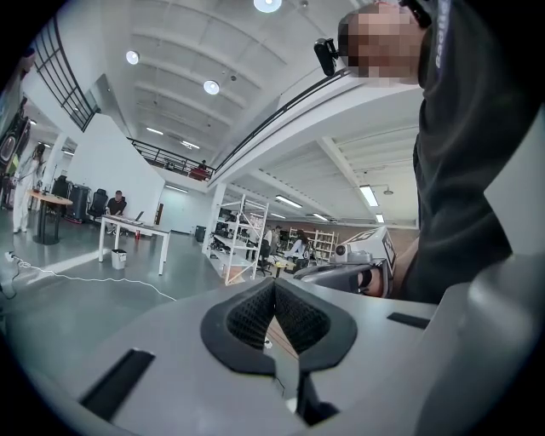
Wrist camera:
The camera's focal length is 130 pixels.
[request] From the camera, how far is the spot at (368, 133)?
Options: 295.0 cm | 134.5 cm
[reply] 134.5 cm
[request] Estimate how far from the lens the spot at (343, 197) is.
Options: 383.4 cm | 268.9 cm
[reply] 383.4 cm
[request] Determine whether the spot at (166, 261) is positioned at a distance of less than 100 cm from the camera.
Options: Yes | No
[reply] No
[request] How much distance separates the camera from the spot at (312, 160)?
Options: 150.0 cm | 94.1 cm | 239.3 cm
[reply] 239.3 cm
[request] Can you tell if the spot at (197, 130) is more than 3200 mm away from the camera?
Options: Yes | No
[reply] Yes
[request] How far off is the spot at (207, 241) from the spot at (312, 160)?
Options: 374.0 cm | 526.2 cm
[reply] 374.0 cm
